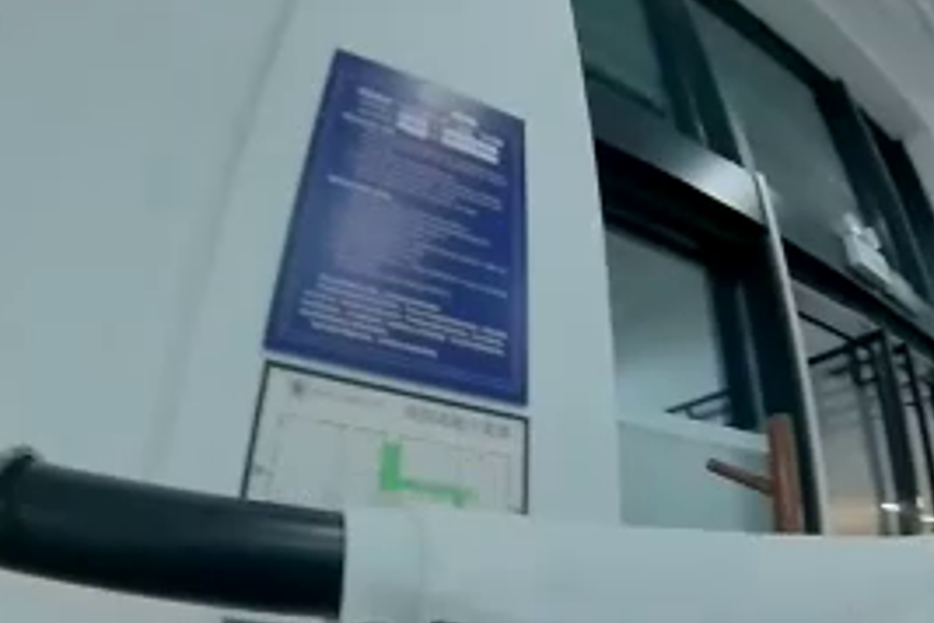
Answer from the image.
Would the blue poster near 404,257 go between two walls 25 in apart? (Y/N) Y.
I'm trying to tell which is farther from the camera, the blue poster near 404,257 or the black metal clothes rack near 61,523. blue poster
